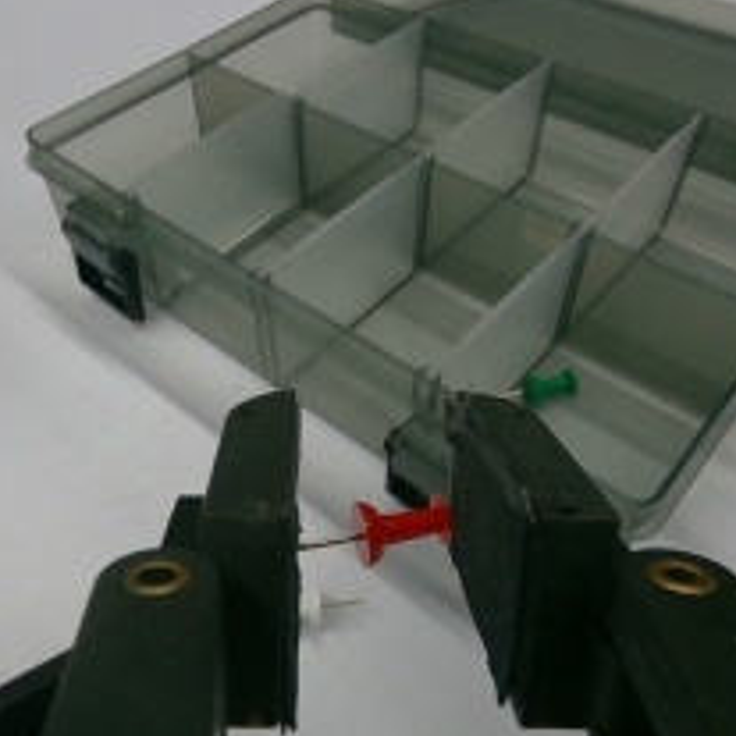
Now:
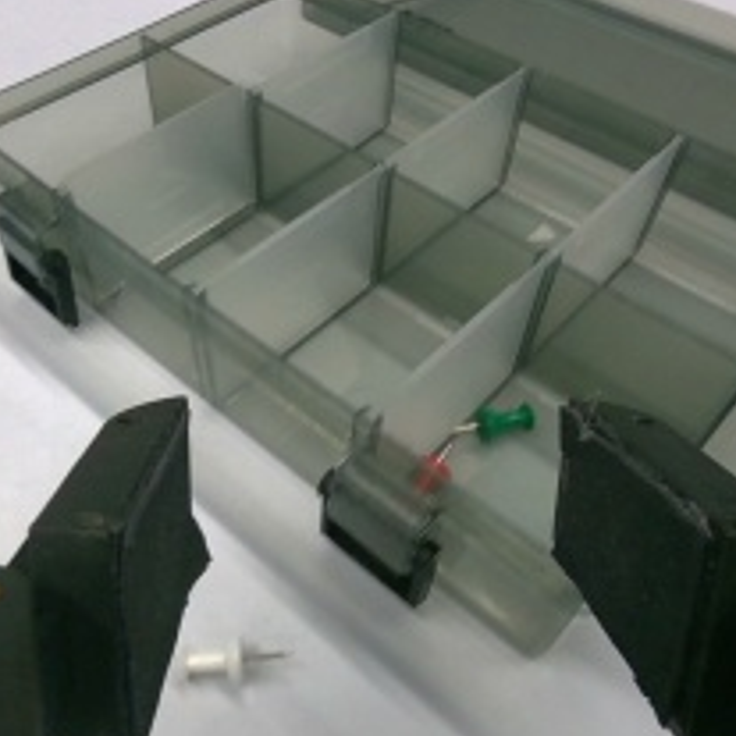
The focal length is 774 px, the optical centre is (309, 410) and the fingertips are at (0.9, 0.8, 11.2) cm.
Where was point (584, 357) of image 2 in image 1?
[618, 325]
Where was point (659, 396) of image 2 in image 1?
[687, 356]
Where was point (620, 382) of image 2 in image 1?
[651, 346]
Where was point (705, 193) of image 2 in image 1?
[726, 168]
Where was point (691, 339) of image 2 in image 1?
[719, 296]
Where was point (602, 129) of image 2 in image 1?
[623, 114]
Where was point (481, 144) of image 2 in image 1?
[509, 135]
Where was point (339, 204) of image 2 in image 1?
[383, 194]
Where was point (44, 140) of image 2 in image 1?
[107, 152]
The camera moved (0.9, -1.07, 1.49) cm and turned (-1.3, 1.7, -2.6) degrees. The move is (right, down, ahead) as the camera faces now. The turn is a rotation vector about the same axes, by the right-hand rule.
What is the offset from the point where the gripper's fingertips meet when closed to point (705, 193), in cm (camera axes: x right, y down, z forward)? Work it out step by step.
Match in image 1: (726, 168)
Lens distortion: small
Corrected for the turn = (726, 168) rotated by (1.3, -1.7, 2.6) degrees = (710, 171)
Disparity in y = 171 - 193 = -22 px
Pixels from centre = 171 - 410 = -239 px
Depth = (focal length * move down - pixels from centre * move ahead) / disparity = (774 * (-1.07) - (-239) * 1.49) / (-22) = (-828.18 - (-356.11)) / (-22) = -472.07 / (-22) = 21.5 cm
Right of the camera = (x - centre x) * depth / focal length = (705 - 309) * 21.5 / 774 = 11.0 cm
Down from the camera = (y - centre y) * depth / focal length = (193 - 410) * 21.5 / 774 = -6.0 cm
Offset = (right, down, depth) - fingertips = (11.0, -6.0, 21.5) - (0.9, 0.8, 11.2) = (10.1, -6.8, 10.3) cm
Would closing now pinch that exact spot? no
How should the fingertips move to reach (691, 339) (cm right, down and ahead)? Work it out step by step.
Match in image 1: (719, 296)
Lens distortion: small
Corrected for the turn = (719, 296) rotated by (1.3, -1.7, 2.6) degrees = (696, 298)
Disparity in y = 298 - 339 = -41 px
Pixels from centre = 298 - 410 = -112 px
Depth = (focal length * move down - pixels from centre * move ahead) / disparity = (774 * (-1.07) - (-112) * 1.49) / (-41) = (-828.18 - (-166.88)) / (-41) = -661.3 / (-41) = 16.1 cm
Right of the camera = (x - centre x) * depth / focal length = (691 - 309) * 16.1 / 774 = 7.9 cm
Down from the camera = (y - centre y) * depth / focal length = (339 - 410) * 16.1 / 774 = -1.5 cm
Offset = (right, down, depth) - fingertips = (7.9, -1.5, 16.1) - (0.9, 0.8, 11.2) = (7.0, -2.3, 4.9) cm
Would closing now pinch that exact spot? no
